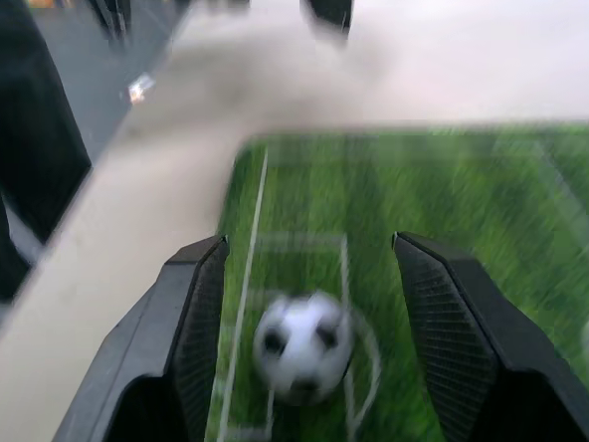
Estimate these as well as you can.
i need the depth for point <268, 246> Along the camera's viewing axis, point <268, 246> is 14.3 centimeters out.
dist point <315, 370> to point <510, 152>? Point <315, 370> and point <510, 152> sit about 12.7 centimeters from each other.
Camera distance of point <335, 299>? Point <335, 299> has a depth from the camera of 12.5 centimeters.
